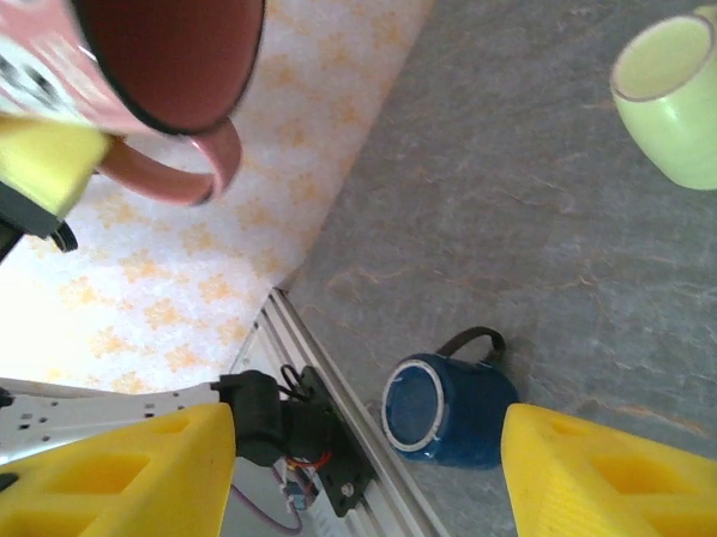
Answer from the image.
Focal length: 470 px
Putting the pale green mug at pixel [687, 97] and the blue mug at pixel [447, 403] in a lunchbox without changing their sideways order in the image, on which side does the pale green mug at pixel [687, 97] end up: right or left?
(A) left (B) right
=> B
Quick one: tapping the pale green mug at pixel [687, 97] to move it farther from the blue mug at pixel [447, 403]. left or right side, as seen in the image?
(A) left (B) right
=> A
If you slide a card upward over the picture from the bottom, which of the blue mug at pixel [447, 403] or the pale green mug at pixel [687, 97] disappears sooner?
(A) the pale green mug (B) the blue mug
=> B
